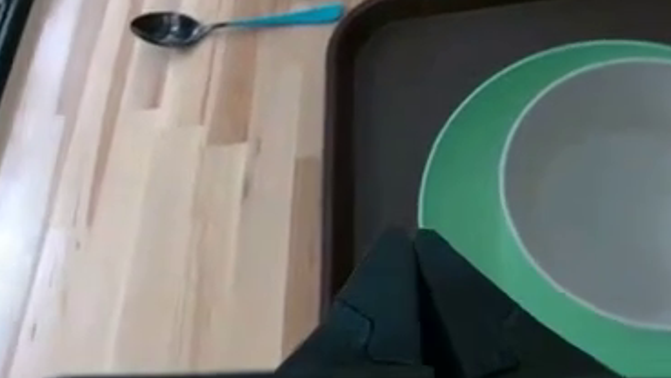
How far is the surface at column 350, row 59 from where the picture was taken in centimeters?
~51.3 cm

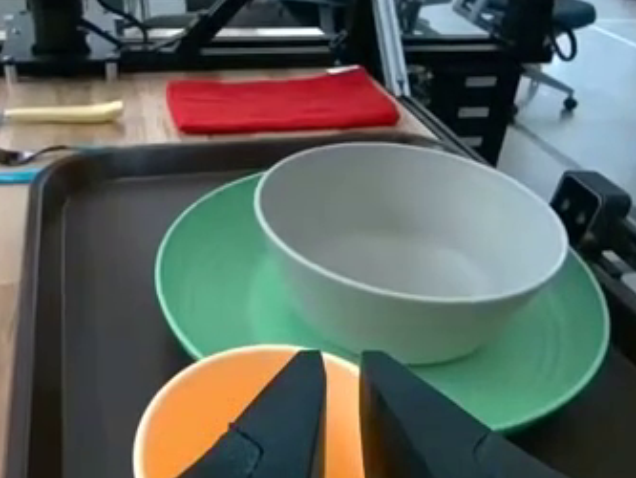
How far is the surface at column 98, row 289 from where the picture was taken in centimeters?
~38.7 cm

